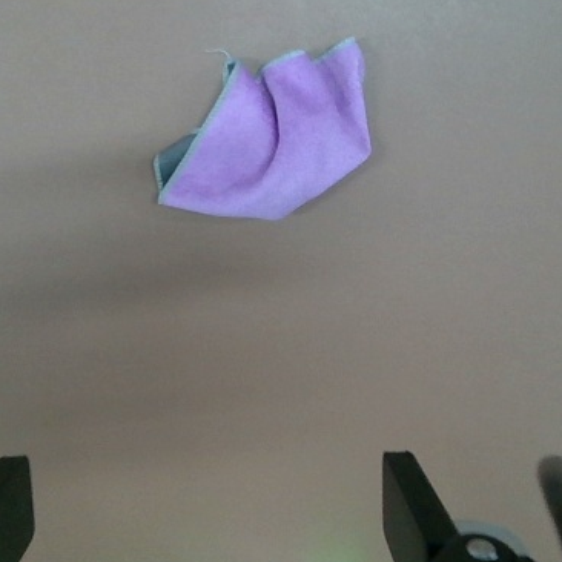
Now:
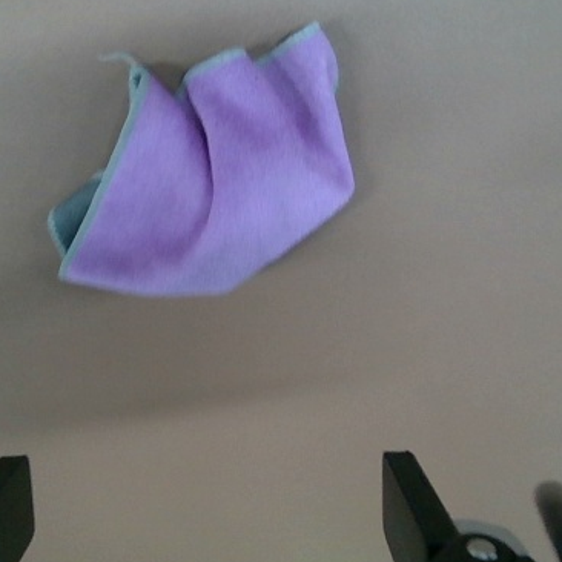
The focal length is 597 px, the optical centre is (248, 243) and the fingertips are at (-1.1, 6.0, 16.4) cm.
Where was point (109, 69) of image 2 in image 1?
[211, 60]
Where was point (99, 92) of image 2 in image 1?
[200, 77]
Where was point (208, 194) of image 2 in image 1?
[273, 142]
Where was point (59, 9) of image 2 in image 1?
[182, 17]
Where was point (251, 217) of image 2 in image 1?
[302, 159]
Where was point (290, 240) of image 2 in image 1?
[326, 183]
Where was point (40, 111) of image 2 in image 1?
[159, 84]
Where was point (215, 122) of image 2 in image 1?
[282, 95]
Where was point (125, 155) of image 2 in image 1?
[218, 115]
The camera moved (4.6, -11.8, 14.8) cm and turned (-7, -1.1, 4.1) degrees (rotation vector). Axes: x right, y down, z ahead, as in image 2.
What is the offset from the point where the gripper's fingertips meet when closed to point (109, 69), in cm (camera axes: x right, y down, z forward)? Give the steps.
In image 1: (211, 60)
Lens distortion: small
With the camera's turn undone = (211, 60) rotated by (7, 1.1, -4.1) degrees = (205, -20)
Shift in x = 205 - 109 = 96 px
Pixels from centre = 205 - 248 = -43 px
Depth = (focal length × move right - pixels from centre × move ahead) / shift = (597 × 4.6 - (-43) × 14.8) / 96 = (2746.2 - (-636.4)) / 96 = 3382.6 / 96 = 35.2 cm
Right of the camera = (x - centre x) × depth / focal length = (109 - 248) × 35.2 / 597 = -8.2 cm
Down from the camera = (y - centre y) × depth / focal length = (69 - 243) × 35.2 / 597 = -10.3 cm
Offset = (right, down, depth) - fingertips = (-8.2, -10.3, 35.2) - (-1.1, 6.0, 16.4) = (-7.1, -16.3, 18.8) cm
Is that point where the fingertips would close? no
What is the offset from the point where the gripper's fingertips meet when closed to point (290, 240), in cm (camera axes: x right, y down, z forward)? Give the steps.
In image 1: (326, 183)
Lens distortion: small
With the camera's turn undone = (326, 183) rotated by (7, 1.1, -4.1) degrees = (332, 102)
Shift in y = 102 - 240 = -138 px
Pixels from centre = 102 - 243 = -141 px
Depth = (focal length × move down - pixels from centre × move ahead) / shift = (597 × (-11.8) - (-141) × 14.8) / (-138) = (-7044.6 - (-2086.8)) / (-138) = -4957.8 / (-138) = 35.9 cm
Right of the camera = (x - centre x) × depth / focal length = (290 - 248) × 35.9 / 597 = 2.5 cm
Down from the camera = (y - centre y) × depth / focal length = (240 - 243) × 35.9 / 597 = -0.2 cm
Offset = (right, down, depth) - fingertips = (2.5, -0.2, 35.9) - (-1.1, 6.0, 16.4) = (3.6, -6.2, 19.5) cm
Is that point where the fingertips would close? no
